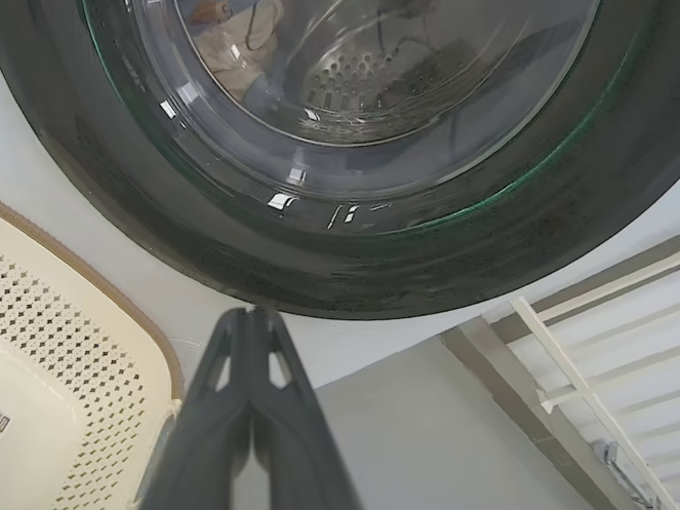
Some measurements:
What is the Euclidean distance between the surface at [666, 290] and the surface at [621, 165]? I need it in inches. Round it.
54 inches
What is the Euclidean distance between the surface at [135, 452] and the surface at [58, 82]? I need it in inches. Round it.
12 inches
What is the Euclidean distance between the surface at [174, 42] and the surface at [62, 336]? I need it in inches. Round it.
12 inches
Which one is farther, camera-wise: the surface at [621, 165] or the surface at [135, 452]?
The surface at [135, 452]
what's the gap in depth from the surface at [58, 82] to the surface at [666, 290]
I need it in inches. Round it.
47 inches
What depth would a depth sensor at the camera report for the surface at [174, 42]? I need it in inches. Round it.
13 inches
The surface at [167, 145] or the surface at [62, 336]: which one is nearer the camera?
The surface at [167, 145]
